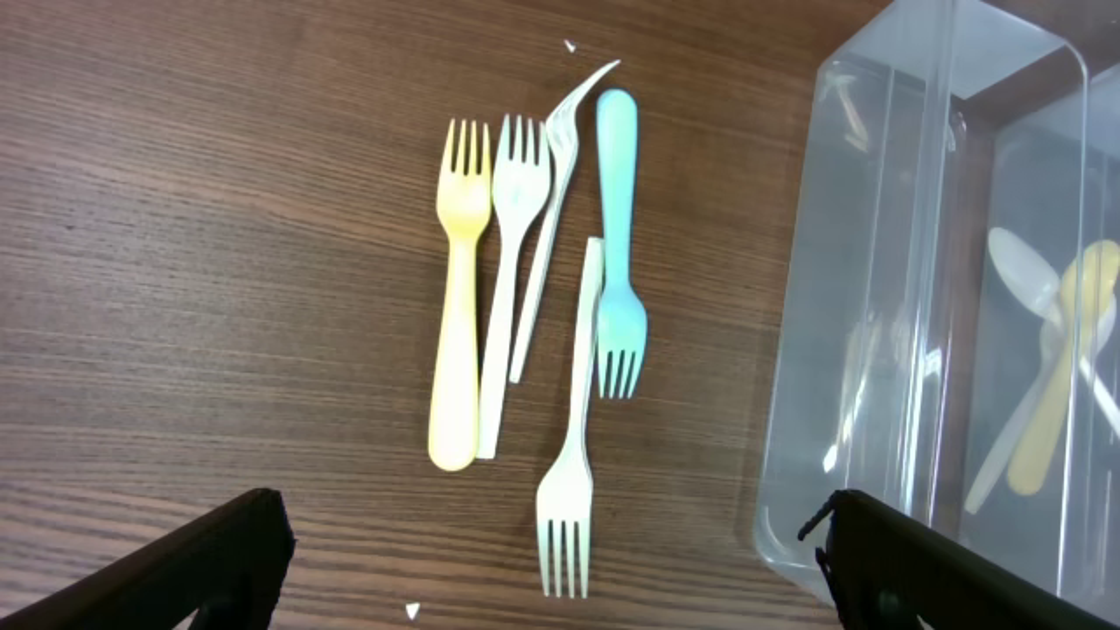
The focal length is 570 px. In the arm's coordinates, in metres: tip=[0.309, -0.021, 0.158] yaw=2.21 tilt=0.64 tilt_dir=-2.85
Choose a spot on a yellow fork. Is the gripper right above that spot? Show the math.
Yellow fork: at (464, 181)
Spot straight below the gripper: (468, 439)
Gap right in the picture ≈ -0.006 m
Gap up in the picture ≈ 0.120 m
Picture right, in the arm's axes = (cos(yaw), sin(yaw)) = (cos(2.21), sin(2.21)) = (-0.597, 0.803)
Picture up, in the arm's axes = (-sin(yaw), cos(yaw)) = (-0.803, -0.597)
Move = gap right * picture right + gap up * picture up = -0.006 * (-0.597, 0.803) + 0.120 * (-0.803, -0.597) = (-0.093, -0.076) m
Goal = tip + move = (0.309, -0.021) + (-0.093, -0.076) = (0.216, -0.097) m
Length of the move = sqrt((-0.093)^2 + (-0.076)^2) = 0.120 m
Lined up (within 0.02 m)? 0.120 >= 0.02, so no
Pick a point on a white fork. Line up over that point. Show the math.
White fork: at (566, 483)
Spot straight below the gripper: (468, 439)
Gap right in the picture ≈ 0.045 m
Gap up in the picture ≈ -0.021 m
Picture right, in the arm's axes = (cos(yaw), sin(yaw)) = (cos(2.21), sin(2.21)) = (-0.597, 0.803)
Picture up, in the arm's axes = (-sin(yaw), cos(yaw)) = (-0.803, -0.597)
Move = gap right * picture right + gap up * picture up = 0.045 * (-0.597, 0.803) + (-0.021) * (-0.803, -0.597) = (-0.010, 0.049) m
Goal = tip + move = (0.309, -0.021) + (-0.010, 0.049) = (0.299, 0.028) m
Length of the move = sqrt((-0.010)^2 + 0.049^2) = 0.050 m
Already lined up (within 0.02 m)? 0.050 >= 0.02, so no
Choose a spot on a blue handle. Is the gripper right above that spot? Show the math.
Blue handle: at (616, 114)
Spot straight below the gripper: (468, 439)
Gap right in the picture ≈ 0.070 m
Gap up in the picture ≈ 0.163 m
Picture right, in the arm's axes = (cos(yaw), sin(yaw)) = (cos(2.21), sin(2.21)) = (-0.597, 0.803)
Picture up, in the arm's axes = (-sin(yaw), cos(yaw)) = (-0.803, -0.597)
Move = gap right * picture right + gap up * picture up = 0.070 * (-0.597, 0.803) + 0.163 * (-0.803, -0.597) = (-0.173, -0.041) m
Goal = tip + move = (0.309, -0.021) + (-0.173, -0.041) = (0.136, -0.062) m
Length of the move = sqrt((-0.173)^2 + (-0.041)^2) = 0.178 m
Lined up (within 0.02 m)? 0.178 >= 0.02, so no
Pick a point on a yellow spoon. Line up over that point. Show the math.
Yellow spoon: at (1028, 466)
Spot straight below the gripper: (468, 439)
Gap right in the picture ≈ 0.338 m
Gap up in the picture ≈ -0.022 m
Picture right, in the arm's axes = (cos(yaw), sin(yaw)) = (cos(2.21), sin(2.21)) = (-0.597, 0.803)
Picture up, in the arm's axes = (-sin(yaw), cos(yaw)) = (-0.803, -0.597)
Move = gap right * picture right + gap up * picture up = 0.338 * (-0.597, 0.803) + (-0.022) * (-0.803, -0.597) = (-0.184, 0.285) m
Goal = tip + move = (0.309, -0.021) + (-0.184, 0.285) = (0.125, 0.264) m
Length of the move = sqrt((-0.184)^2 + 0.285^2) = 0.339 m
Already lined up (within 0.02 m)? 0.339 >= 0.02, so no
